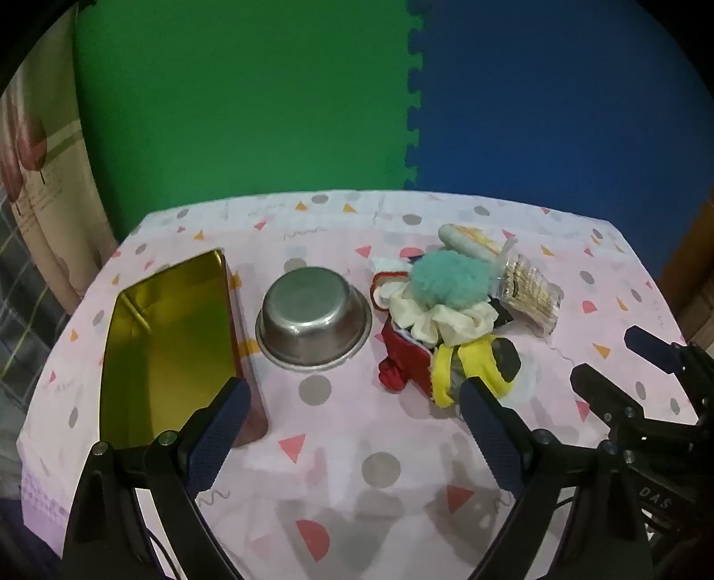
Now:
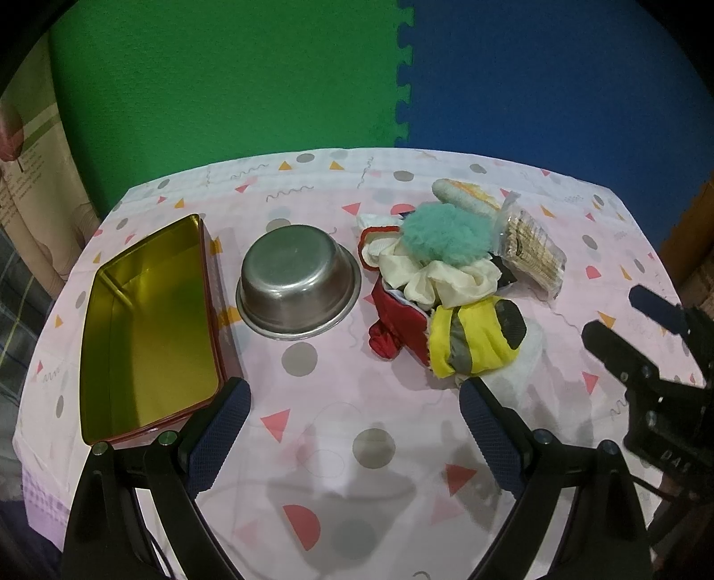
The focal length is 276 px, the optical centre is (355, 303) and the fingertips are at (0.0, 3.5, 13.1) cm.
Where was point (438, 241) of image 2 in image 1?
[442, 287]
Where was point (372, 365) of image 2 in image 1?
[381, 397]
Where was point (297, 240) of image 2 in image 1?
[315, 281]
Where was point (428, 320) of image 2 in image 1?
[431, 357]
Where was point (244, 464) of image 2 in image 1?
[260, 482]
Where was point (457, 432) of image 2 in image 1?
[456, 455]
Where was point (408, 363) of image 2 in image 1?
[414, 395]
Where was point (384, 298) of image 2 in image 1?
[393, 337]
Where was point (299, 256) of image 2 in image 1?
[316, 296]
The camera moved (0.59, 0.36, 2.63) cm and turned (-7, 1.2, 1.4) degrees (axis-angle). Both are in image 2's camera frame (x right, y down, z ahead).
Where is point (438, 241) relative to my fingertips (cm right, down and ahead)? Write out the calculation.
Same point in image 1: (442, 287)
Lens distortion: too large to triangulate
Depth: about 18.3 cm
Right of the camera: about 5.8 cm
Down from the camera: about -4.3 cm
From the fingertips = (right, down, depth) - fingertips = (5.8, -4.3, 18.3) - (0.0, 3.5, 13.1) = (5.8, -7.8, 5.2) cm
Would the fingertips close on that exact spot? no
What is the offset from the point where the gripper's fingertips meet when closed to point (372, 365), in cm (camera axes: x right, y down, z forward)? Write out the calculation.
Same point in image 1: (381, 397)
Lens distortion: small
Without the rotation = (381, 397) rotated by (7, -1.2, -1.4) degrees = (376, 360)
Shift in y = 360 - 365 = -5 px, too small to triangulate
Depth: about 22.5 cm
Right of the camera = (x - centre x) * depth / focal length = (372 - 355) * 22.5 / 276 = 1.4 cm
Down from the camera = (y - centre y) * depth / focal length = (365 - 303) * 22.5 / 276 = 5.1 cm
From the fingertips = (right, down, depth) - fingertips = (1.4, 5.1, 22.5) - (0.0, 3.5, 13.1) = (1.4, 1.6, 9.4) cm
Would the fingertips close on that exact spot? no
